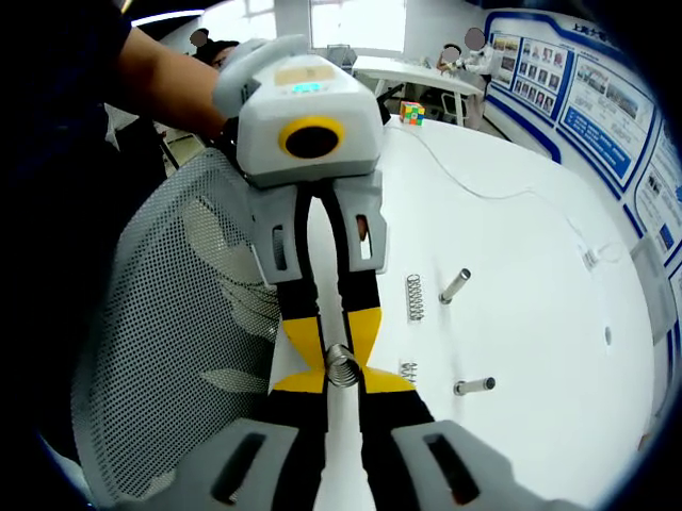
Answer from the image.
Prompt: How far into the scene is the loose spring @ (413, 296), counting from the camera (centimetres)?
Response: ~24.2 centimetres

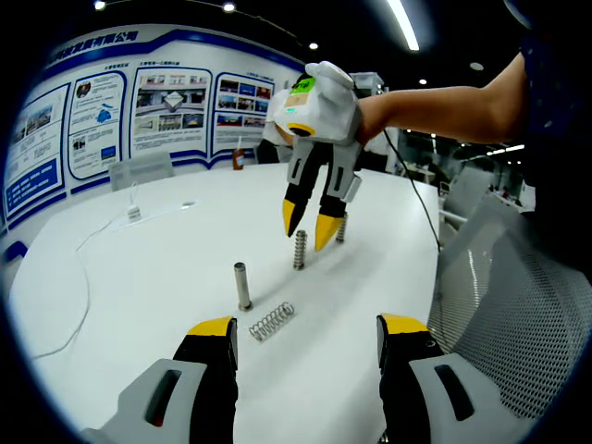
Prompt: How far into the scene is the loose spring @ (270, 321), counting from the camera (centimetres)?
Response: ~18.1 centimetres

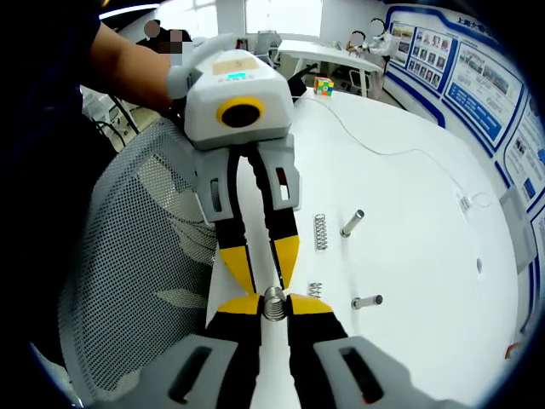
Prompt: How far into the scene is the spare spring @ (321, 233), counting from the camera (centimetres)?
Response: ~25.3 centimetres

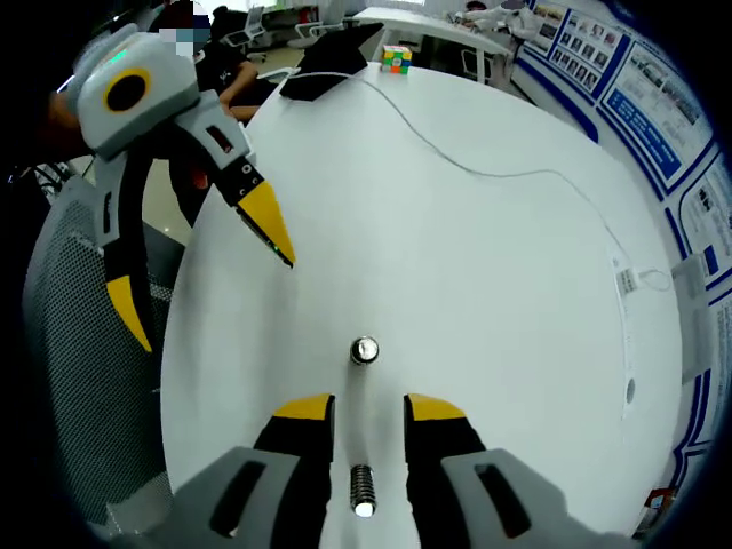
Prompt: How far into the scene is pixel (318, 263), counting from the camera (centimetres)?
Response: ~19.9 centimetres

